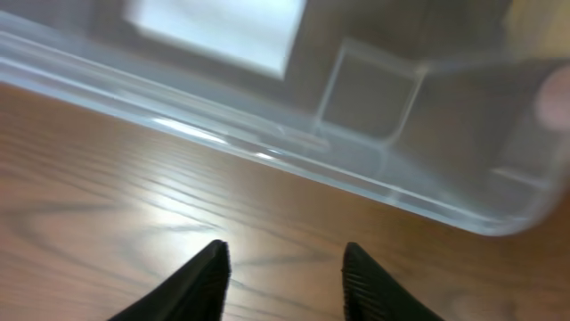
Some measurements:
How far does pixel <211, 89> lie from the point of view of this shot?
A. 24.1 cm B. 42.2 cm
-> A.
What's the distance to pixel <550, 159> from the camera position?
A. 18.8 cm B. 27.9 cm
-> B.
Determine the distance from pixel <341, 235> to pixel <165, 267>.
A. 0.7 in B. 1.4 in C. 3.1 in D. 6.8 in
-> D.
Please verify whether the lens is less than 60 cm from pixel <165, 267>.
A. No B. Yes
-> B.
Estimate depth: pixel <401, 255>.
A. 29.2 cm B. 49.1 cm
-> A.
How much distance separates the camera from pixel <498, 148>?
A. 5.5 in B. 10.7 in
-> B.
